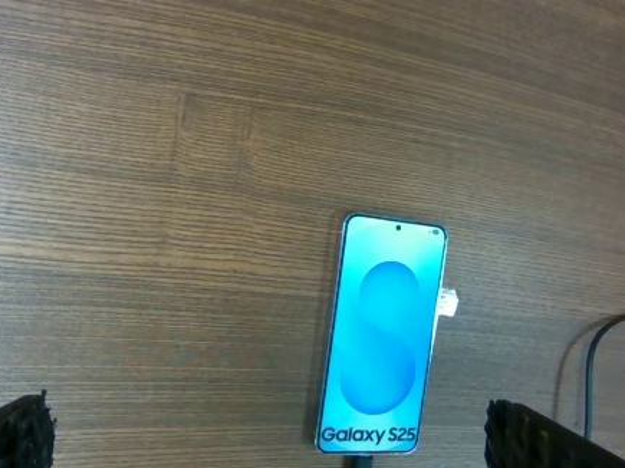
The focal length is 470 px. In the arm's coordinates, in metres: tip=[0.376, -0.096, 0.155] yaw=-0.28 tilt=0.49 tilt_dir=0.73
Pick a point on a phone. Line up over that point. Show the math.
Phone: at (394, 250)
Spot straight below the gripper: (191, 306)
Error right in the image: about 0.120 m
Error up in the image: about 0.032 m
Image right, in the arm's axes = (cos(yaw), sin(yaw)) = (cos(-0.28), sin(-0.28)) = (0.961, -0.276)
Image up, in the arm's axes = (-sin(yaw), cos(yaw)) = (0.276, 0.961)
Move = error right * image right + error up * image up = 0.120 * (0.961, -0.276) + 0.032 * (0.276, 0.961) = (0.124, -0.002) m
Goal = tip + move = (0.376, -0.096) + (0.124, -0.002) = (0.500, -0.098) m
Distance to move = sqrt(0.124^2 + (-0.002)^2) = 0.124 m
Lined up before the move (within 0.02 m)? 0.124 >= 0.02, so no
